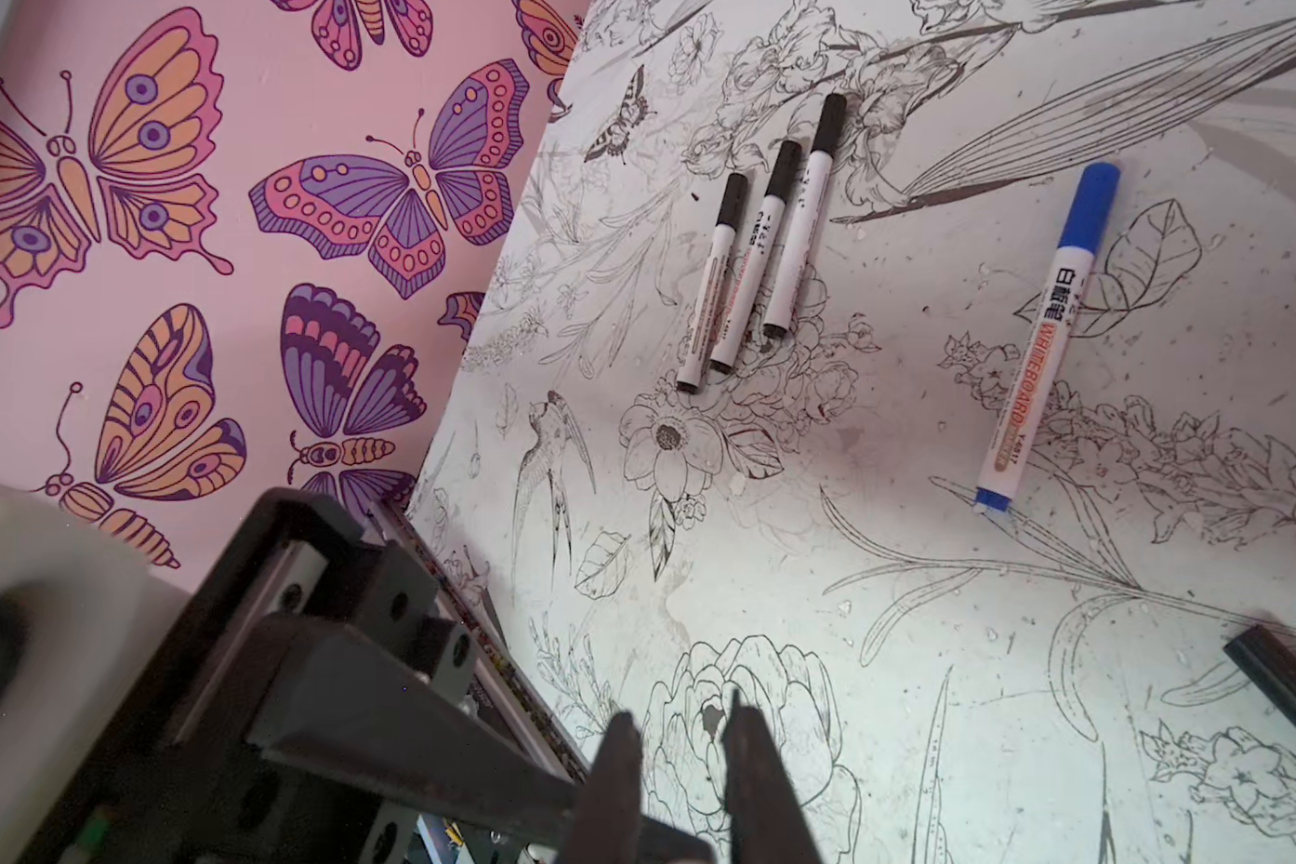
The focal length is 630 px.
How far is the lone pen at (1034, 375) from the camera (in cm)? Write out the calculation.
True size: about 13.8 cm
Edges: (989, 509), (1107, 162)
Apparent size = sqrt((1107 - 989)^2 + (509 - 162)^2) = 367 px
Depth = focal length * true size / apparent size = 630 * 13.8 / 367 = 23.7 cm
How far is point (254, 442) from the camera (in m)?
0.606
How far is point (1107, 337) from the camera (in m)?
0.245
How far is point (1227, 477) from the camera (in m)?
0.210
